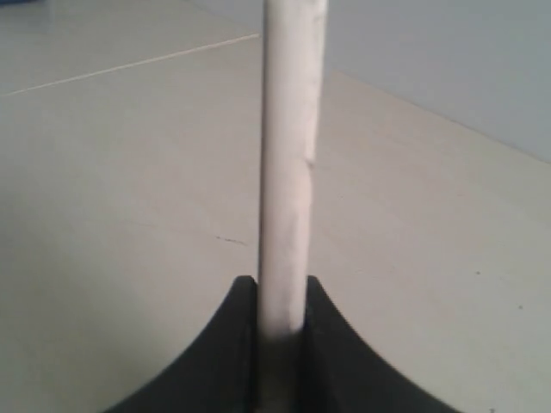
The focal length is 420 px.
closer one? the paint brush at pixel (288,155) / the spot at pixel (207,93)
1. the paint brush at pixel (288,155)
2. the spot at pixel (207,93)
1. the paint brush at pixel (288,155)
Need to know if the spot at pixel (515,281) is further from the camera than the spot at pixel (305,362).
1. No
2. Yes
2. Yes
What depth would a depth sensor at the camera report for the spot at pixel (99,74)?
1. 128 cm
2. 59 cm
2. 59 cm
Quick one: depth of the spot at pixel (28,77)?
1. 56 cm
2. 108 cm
1. 56 cm
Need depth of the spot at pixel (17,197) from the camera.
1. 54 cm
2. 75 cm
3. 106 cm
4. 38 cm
4. 38 cm
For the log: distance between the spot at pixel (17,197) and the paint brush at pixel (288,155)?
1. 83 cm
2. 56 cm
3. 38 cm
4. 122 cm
3. 38 cm
